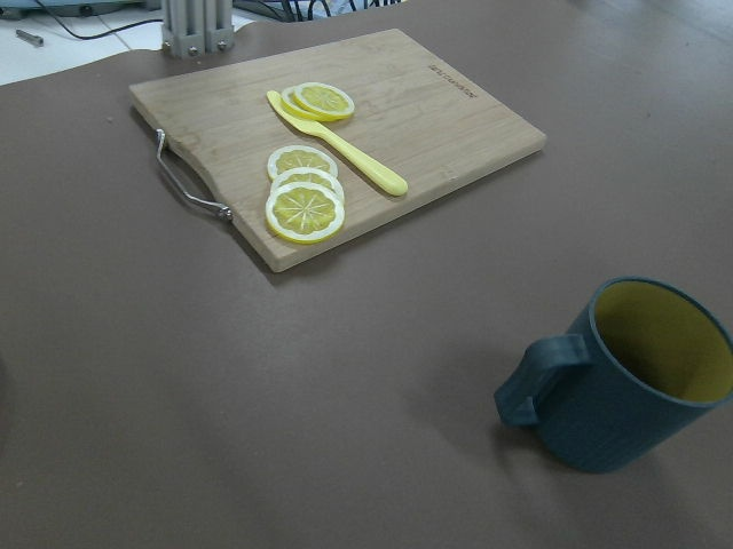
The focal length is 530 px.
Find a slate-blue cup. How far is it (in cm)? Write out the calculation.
Location: (643, 363)
Endpoints: (544, 444), (705, 310)
Size in pixels = sqrt((705 - 544)^2 + (444 - 310)^2) = 209 px
Actual size: about 11.9 cm
Distance from the camera = focal length * actual size / size in pixels = 530 * 11.9 / 209 = 30.2 cm
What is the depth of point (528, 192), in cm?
49.9
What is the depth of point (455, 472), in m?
0.310
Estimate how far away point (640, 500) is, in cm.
31.9
